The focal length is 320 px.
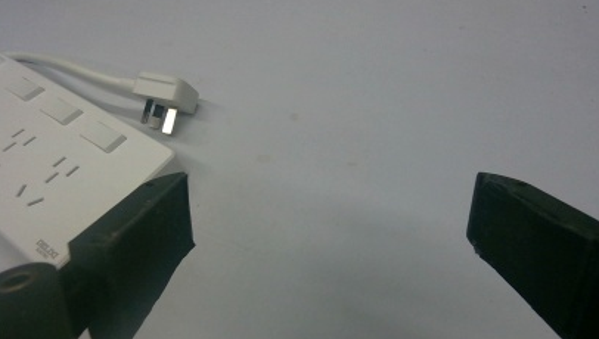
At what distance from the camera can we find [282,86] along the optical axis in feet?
0.846

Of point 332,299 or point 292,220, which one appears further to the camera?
point 292,220

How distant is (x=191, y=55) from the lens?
28.5 centimetres

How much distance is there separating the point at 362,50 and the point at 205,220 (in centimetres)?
19.7

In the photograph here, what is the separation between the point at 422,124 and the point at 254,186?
128 millimetres

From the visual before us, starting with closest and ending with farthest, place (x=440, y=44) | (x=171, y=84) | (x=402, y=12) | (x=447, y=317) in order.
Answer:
(x=447, y=317), (x=171, y=84), (x=440, y=44), (x=402, y=12)

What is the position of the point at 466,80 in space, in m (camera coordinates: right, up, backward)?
(0.135, 0.072, -0.256)

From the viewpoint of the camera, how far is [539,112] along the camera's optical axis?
0.234m

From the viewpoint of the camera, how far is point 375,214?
0.191 metres

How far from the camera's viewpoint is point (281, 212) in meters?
0.193

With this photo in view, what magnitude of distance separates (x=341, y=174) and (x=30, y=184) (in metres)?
0.181

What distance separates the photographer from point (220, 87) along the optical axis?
0.847ft

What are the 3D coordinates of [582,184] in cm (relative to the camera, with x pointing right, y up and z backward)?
(17.6, -1.0, -19.8)

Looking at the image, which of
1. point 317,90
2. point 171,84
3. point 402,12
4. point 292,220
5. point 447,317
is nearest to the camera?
point 447,317

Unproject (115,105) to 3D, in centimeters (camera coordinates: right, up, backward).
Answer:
(-14.5, 5.1, -25.0)

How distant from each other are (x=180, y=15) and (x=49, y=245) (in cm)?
25.6

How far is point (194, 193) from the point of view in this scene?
7.97 inches

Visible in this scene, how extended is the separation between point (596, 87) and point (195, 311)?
326 millimetres

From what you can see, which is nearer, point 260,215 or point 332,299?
point 332,299

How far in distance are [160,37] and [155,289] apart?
290 mm

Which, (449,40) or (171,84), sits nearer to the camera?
(171,84)

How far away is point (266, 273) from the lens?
173mm

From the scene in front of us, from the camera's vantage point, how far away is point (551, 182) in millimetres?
200
